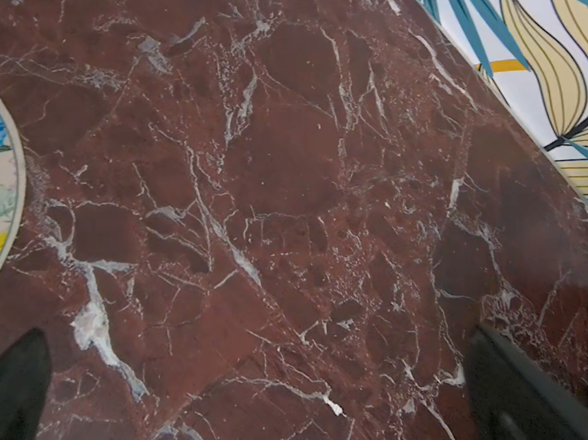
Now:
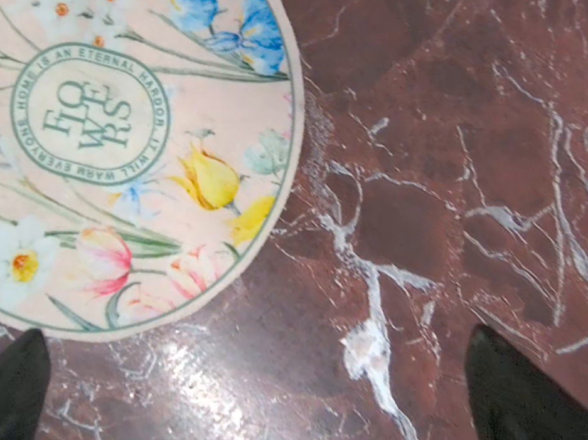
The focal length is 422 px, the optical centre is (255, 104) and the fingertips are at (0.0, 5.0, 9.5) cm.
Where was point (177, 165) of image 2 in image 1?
out of view
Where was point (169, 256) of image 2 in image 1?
out of view
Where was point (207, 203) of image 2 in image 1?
out of view
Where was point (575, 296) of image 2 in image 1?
[218, 250]
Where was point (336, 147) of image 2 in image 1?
[52, 189]
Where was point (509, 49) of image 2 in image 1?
[156, 115]
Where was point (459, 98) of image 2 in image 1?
[131, 146]
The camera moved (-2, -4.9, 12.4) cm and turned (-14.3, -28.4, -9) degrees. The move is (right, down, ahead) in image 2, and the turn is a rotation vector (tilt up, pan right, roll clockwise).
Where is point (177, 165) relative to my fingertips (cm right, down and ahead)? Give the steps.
In image 1: out of view, so can't triangulate
Depth ≈ 17.7 cm
Right of the camera ≈ -3.3 cm
Down from the camera ≈ 2.4 cm
Offset = (right, down, depth) - fingertips = (-3.3, 2.4, 17.7) - (0.0, 5.0, 9.5) = (-3.3, -2.6, 8.2) cm
Between the fingers? no
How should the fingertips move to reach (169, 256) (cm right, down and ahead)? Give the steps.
In image 1: out of view, so can't triangulate
Depth ≈ 17.7 cm
Right of the camera ≈ -3.6 cm
Down from the camera ≈ 6.0 cm
Offset = (right, down, depth) - fingertips = (-3.6, 6.0, 17.7) - (0.0, 5.0, 9.5) = (-3.6, 1.0, 8.2) cm
Between the fingers? no
